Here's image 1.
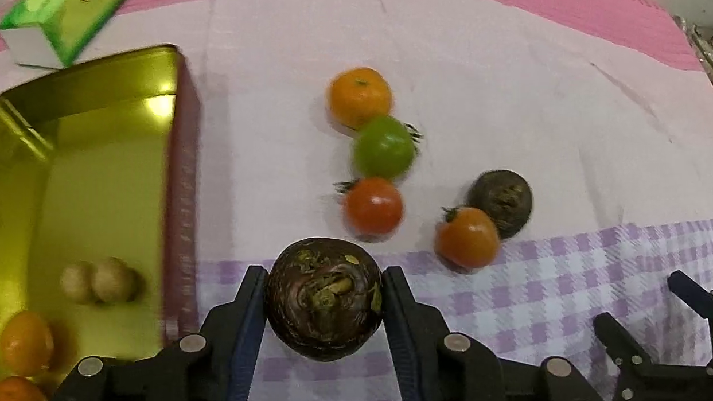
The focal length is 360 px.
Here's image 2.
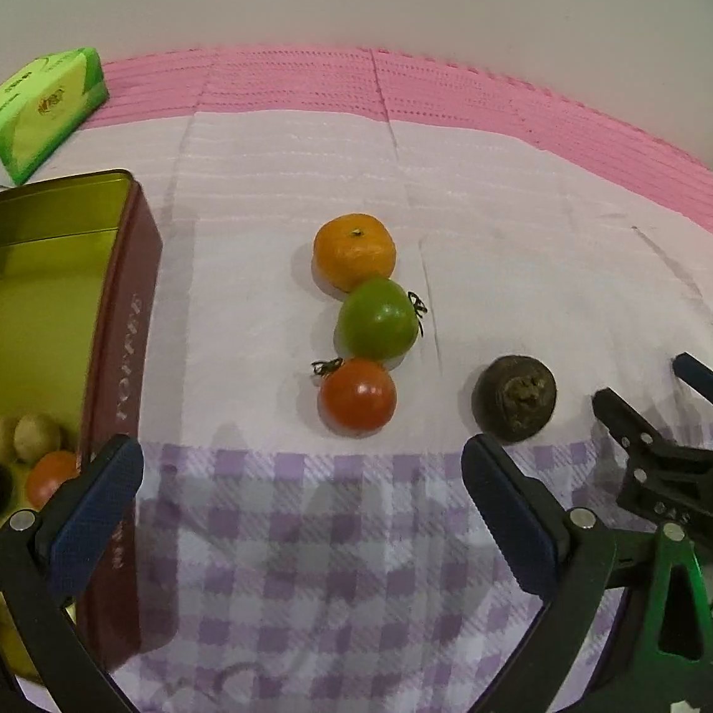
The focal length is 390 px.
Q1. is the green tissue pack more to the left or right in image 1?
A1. left

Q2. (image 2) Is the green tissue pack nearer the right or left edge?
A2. left

